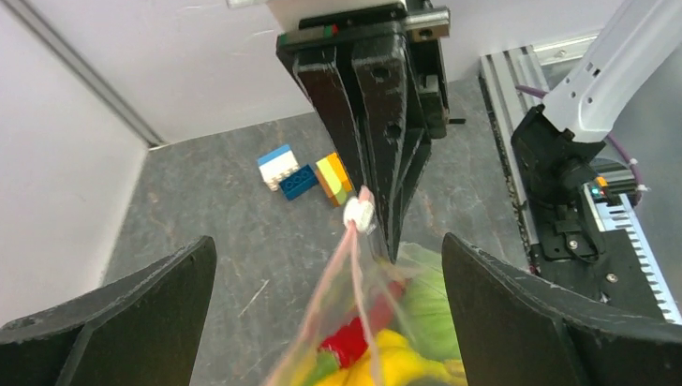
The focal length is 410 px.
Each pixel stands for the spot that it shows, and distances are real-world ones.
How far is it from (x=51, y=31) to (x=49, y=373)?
847 millimetres

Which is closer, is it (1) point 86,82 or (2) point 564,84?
(2) point 564,84

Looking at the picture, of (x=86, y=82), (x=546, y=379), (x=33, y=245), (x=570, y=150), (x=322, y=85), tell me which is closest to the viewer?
(x=546, y=379)

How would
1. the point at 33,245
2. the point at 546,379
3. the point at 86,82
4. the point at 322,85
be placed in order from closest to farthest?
the point at 546,379, the point at 322,85, the point at 33,245, the point at 86,82

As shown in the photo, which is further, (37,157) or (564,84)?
(37,157)

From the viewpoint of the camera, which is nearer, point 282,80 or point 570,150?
point 570,150

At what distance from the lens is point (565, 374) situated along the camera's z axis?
0.071 m

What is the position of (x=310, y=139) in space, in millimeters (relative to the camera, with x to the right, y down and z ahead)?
(-58, -101, 761)

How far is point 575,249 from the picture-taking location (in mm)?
506

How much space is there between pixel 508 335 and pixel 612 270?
19.27 inches

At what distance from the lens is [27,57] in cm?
67.1

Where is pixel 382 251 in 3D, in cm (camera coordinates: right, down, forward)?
(2.3, 3.3, 22.8)

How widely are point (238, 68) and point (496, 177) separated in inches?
19.95

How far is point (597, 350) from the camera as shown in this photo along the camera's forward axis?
0.062 m

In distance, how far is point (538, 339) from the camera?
8.0 cm

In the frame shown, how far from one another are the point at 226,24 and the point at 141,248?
16.89 inches

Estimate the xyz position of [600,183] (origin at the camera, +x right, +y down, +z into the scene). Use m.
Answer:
(0.349, -0.013, 0.551)

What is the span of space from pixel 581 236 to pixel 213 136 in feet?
2.256

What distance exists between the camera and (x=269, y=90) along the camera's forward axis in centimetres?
81.6

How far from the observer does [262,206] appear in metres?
0.703

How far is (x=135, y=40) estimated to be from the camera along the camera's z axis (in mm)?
720

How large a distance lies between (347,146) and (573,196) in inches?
17.15

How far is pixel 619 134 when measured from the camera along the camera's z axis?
582mm
